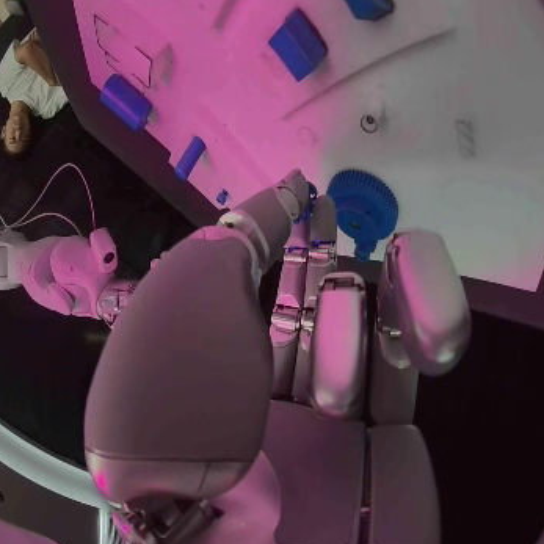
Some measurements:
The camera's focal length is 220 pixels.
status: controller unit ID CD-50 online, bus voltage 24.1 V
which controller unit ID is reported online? The controller unit ID is CD-50.
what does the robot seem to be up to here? It seems to be picking up or handling small blue parts on the table with its fingers.
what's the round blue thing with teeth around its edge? It looks like a gear.
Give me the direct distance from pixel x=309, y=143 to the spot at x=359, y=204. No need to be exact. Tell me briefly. 5 centimeters or so.
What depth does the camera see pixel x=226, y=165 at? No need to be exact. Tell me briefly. The depth is 21 centimeters.
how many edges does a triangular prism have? A triangular prism has 9 edges.
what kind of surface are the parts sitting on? They're on a pale, flat tabletop with pink light falling across part of it.
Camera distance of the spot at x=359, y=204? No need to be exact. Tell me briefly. Estimated at 14 centimeters.
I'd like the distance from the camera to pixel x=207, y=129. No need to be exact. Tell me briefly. Somewhere near 17 centimeters.
